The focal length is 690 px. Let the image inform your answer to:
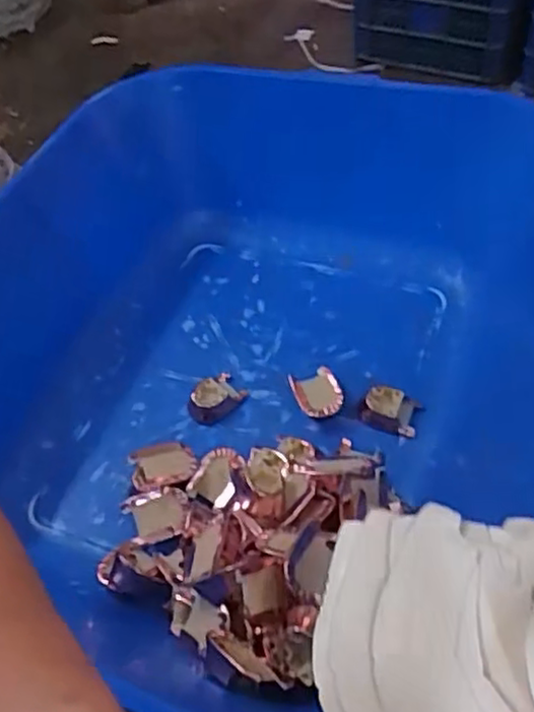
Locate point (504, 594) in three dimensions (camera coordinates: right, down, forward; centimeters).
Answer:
(8.7, 8.8, 26.4)

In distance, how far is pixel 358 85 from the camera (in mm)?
689

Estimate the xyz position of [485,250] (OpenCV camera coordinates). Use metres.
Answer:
(0.226, -0.110, 0.721)

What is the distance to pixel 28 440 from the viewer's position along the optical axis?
0.665 meters

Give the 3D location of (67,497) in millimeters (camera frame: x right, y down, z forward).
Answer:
(-177, 125, 615)

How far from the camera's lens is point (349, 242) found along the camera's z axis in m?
0.789

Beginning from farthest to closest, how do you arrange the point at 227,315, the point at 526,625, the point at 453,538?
1. the point at 227,315
2. the point at 453,538
3. the point at 526,625

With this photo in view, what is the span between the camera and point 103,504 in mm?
618

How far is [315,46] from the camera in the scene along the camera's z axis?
1.978 metres

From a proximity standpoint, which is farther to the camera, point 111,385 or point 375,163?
point 375,163

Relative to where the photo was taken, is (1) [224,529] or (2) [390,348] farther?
(2) [390,348]

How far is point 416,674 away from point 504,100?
0.567 meters

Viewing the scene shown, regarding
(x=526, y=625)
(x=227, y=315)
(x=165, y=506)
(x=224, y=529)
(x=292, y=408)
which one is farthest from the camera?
(x=227, y=315)

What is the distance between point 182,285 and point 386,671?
56.9 cm

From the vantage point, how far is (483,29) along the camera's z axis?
1759 millimetres

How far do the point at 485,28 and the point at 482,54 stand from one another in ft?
0.211

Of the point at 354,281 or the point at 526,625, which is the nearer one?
the point at 526,625

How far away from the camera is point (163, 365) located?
0.718 meters

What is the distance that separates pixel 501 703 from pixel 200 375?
0.490 m

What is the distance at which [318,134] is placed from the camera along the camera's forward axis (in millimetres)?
786

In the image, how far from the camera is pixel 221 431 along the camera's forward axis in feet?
2.153

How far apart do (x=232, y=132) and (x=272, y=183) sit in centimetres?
8.9
